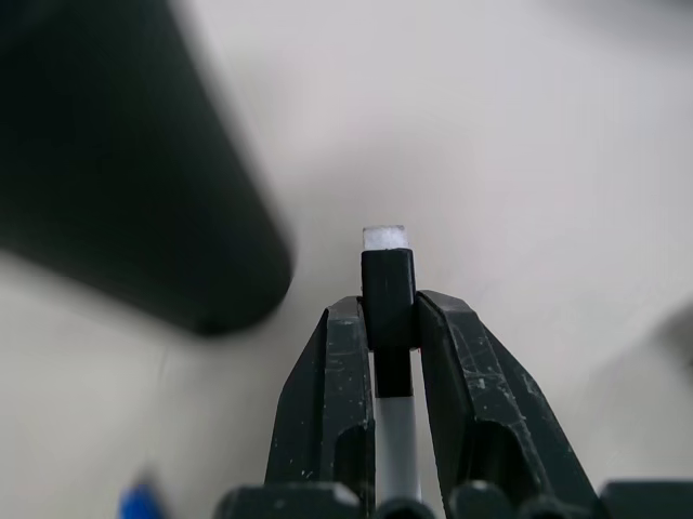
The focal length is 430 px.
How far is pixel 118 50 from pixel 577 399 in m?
0.153

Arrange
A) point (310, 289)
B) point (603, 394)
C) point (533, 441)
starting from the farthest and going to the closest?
point (310, 289)
point (603, 394)
point (533, 441)

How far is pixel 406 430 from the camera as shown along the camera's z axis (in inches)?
3.64

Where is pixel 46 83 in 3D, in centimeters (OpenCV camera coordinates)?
(-4.9, -2.9, 6.9)

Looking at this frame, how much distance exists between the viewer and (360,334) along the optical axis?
3.13 inches

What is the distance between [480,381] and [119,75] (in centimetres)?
8.3

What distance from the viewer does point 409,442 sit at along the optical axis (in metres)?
0.092

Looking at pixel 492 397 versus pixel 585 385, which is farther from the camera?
pixel 585 385

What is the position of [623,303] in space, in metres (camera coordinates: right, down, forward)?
(0.095, 0.015, 0.145)

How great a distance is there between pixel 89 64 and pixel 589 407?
0.157 meters

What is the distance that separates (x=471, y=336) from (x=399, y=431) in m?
0.031

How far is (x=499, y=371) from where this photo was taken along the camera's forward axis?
6.9 centimetres

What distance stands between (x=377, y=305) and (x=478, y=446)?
4.2 cm

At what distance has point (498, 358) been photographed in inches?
2.88

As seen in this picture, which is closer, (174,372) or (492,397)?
(492,397)

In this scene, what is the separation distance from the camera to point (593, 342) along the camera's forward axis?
0.142 m

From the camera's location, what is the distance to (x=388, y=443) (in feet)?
0.303

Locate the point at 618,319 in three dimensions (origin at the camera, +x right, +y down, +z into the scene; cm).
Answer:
(9.2, 2.0, 14.3)

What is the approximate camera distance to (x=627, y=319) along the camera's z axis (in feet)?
0.468

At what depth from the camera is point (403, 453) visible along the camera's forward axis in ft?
0.297

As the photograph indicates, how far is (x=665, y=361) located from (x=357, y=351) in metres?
0.117

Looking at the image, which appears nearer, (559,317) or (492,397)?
(492,397)

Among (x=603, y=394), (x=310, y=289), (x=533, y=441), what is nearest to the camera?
(x=533, y=441)
